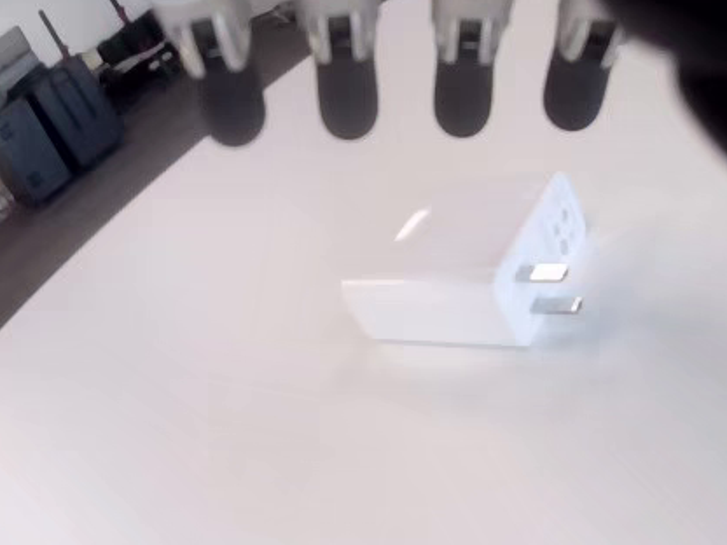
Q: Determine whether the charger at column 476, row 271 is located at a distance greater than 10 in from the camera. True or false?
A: False
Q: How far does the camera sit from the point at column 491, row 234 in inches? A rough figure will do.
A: Its depth is about 9 in.
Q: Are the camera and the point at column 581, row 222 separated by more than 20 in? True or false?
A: False
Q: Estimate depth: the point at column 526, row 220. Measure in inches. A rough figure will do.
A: Roughly 8 in.
